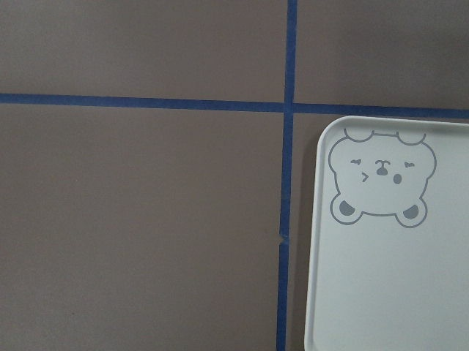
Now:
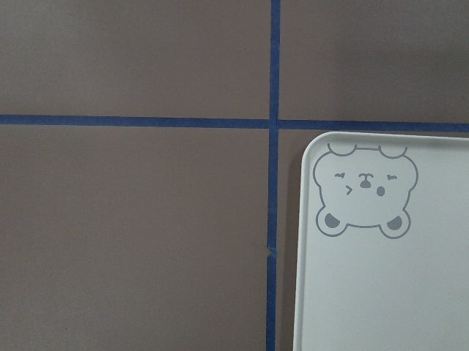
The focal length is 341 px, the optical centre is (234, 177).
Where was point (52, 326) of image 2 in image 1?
[59, 311]
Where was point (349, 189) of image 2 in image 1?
[365, 176]
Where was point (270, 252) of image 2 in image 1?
[282, 239]
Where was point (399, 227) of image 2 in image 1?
[415, 216]
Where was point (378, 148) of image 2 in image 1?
[396, 134]
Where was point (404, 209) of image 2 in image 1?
[421, 198]
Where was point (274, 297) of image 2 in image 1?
[286, 285]
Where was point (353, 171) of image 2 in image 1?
[370, 158]
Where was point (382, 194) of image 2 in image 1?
[398, 181]
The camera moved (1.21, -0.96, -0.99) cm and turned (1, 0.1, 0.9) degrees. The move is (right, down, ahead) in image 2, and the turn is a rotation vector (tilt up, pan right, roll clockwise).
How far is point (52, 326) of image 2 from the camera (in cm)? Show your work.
In image 1: (59, 311)
Lens distortion: small
Without the rotation = (59, 311) rotated by (-1, -0.1, -0.9) degrees = (59, 321)
Shift in x = 59 - 52 = 7 px, too small to triangulate
Depth ≈ 35.5 cm
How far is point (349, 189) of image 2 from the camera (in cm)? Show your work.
In image 1: (365, 176)
Lens distortion: small
Without the rotation = (365, 176) rotated by (-1, -0.1, -0.9) degrees = (364, 180)
Shift in x = 364 - 349 = 15 px
Pixels from centre = 364 - 234 = 130 px
Depth = (focal length * move right - pixels from centre * move ahead) / shift = (341 * 1.21 - 130 * (-0.99)) / 15 = (412.61 - (-128.7)) / 15 = 541.31 / 15 = 36.1 cm
